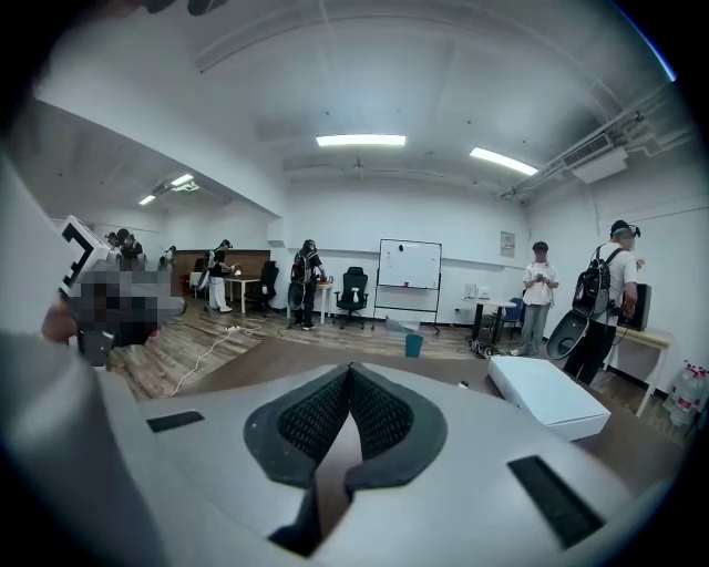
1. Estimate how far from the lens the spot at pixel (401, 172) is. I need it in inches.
110.0 in or so.
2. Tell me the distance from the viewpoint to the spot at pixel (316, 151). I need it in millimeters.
2647 mm from the camera.
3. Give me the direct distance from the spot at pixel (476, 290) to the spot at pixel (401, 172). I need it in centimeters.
Estimated: 257.8 cm.
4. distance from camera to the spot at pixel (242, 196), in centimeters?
About 221.5 cm from the camera.
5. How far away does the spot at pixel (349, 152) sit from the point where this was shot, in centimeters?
About 266.1 cm from the camera.
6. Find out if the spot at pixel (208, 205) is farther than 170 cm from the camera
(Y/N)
Y
